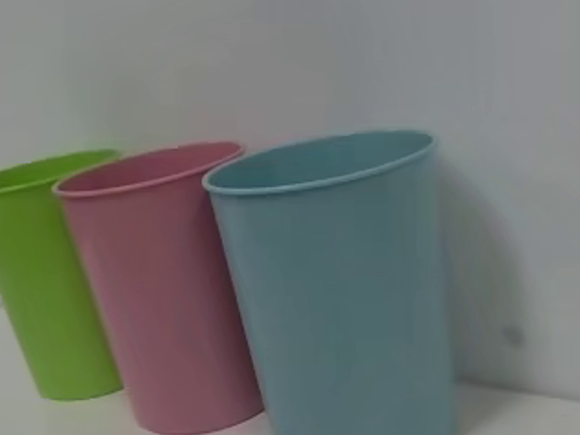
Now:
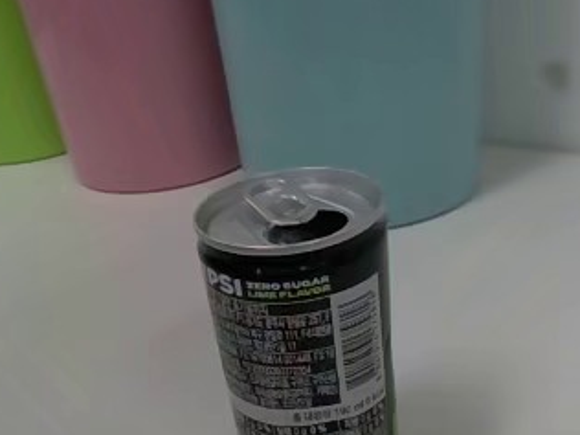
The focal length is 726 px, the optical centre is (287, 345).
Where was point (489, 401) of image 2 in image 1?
out of view
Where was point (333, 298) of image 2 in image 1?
out of view
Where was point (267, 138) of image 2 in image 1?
[285, 413]
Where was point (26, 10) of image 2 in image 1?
[97, 303]
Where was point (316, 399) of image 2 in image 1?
out of view
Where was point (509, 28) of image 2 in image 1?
[472, 302]
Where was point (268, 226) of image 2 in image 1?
out of view
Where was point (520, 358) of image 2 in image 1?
out of view
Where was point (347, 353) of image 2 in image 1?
out of view
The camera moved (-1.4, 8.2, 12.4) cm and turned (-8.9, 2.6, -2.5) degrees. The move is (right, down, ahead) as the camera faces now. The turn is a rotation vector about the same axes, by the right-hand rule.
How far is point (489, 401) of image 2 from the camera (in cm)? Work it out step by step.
Same point in image 1: out of view, so can't triangulate
Depth ≈ 27.6 cm
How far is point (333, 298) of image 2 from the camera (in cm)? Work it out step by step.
Same point in image 1: out of view, so can't triangulate
Depth ≈ 18.5 cm
